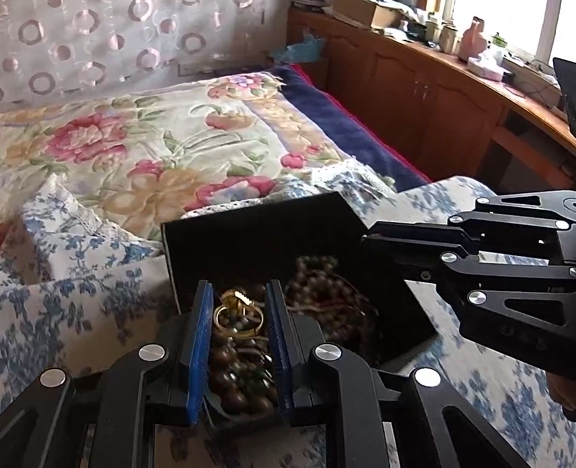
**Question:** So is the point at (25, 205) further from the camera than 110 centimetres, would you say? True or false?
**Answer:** false

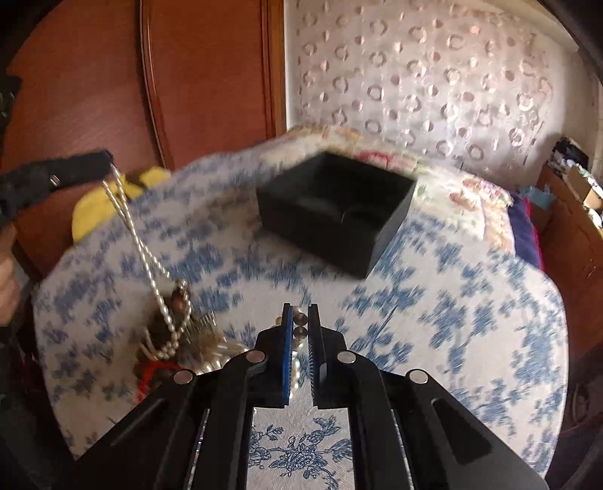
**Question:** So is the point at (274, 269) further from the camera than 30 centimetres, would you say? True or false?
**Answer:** false

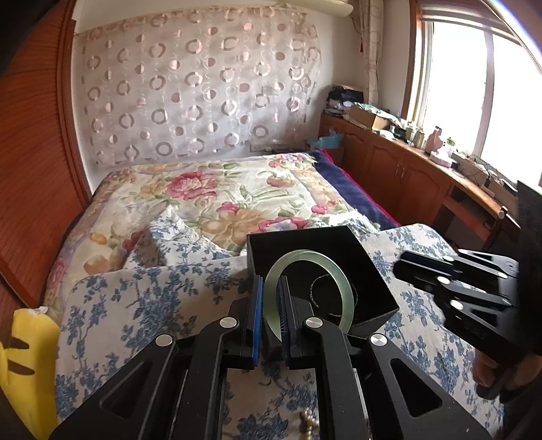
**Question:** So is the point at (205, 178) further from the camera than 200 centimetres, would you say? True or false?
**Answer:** false

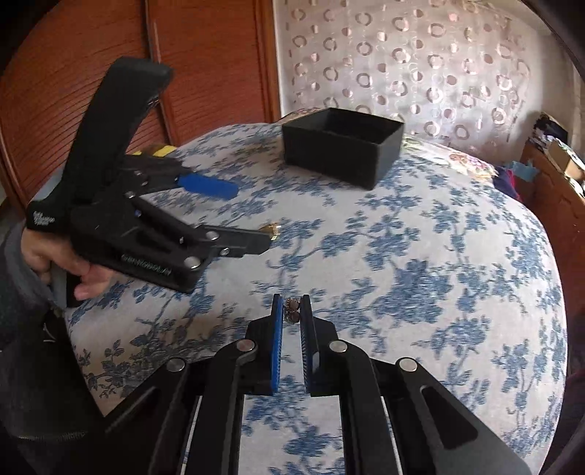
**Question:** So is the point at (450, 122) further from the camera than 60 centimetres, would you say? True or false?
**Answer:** true

